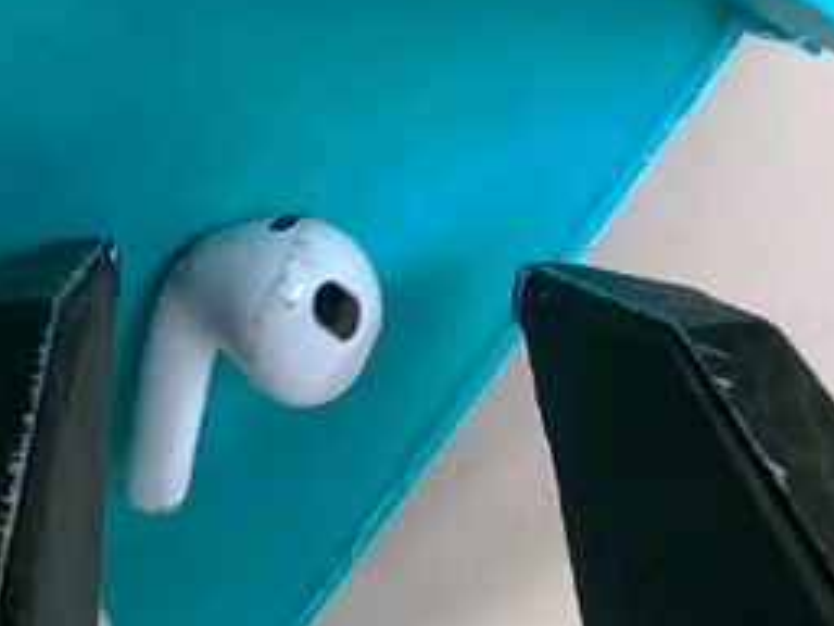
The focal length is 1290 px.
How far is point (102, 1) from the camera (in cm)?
9.5
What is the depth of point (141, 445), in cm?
11.2
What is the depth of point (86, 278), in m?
0.087
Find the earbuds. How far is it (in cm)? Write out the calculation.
Position in the image: (275, 327)
Edges: (135, 410), (366, 252)
Span in the image = √((366 − 135)² + (410 − 252)²) = 280 px
True span ≈ 2.4 cm
Distance = focal length × true span ÷ span in the image = 1290 × 2.4 ÷ 280 = 11.1 cm
